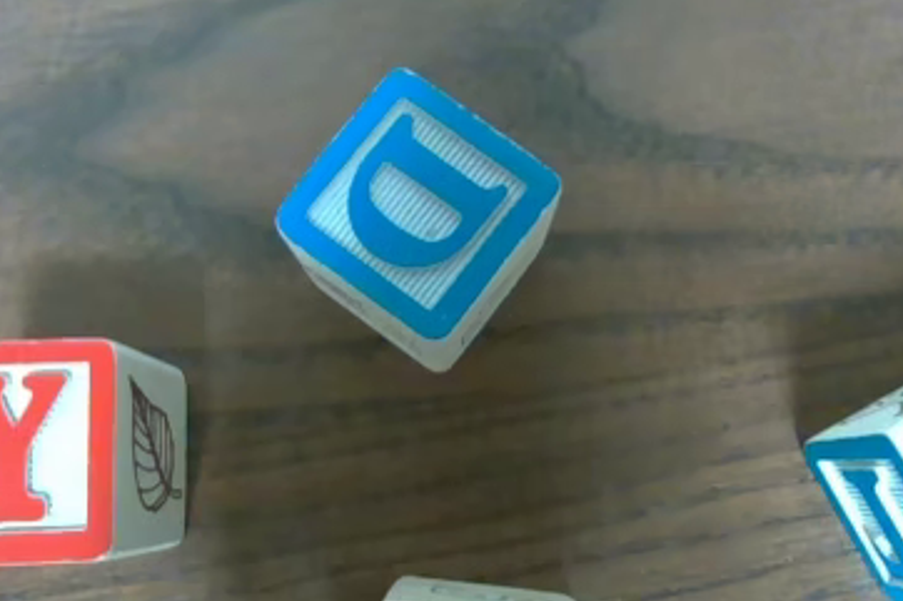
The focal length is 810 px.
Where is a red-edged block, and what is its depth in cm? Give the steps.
Position in the image: (38, 437)
Edge pixels: (38, 340), (38, 562)
Apparent size = 562 - 340 = 222 px
True size: about 3.0 cm
Depth = focal length * true size / apparent size = 810 * 3.0 / 222 = 10.9 cm
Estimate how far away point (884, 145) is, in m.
0.146
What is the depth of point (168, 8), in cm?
15.0
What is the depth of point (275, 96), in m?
0.147
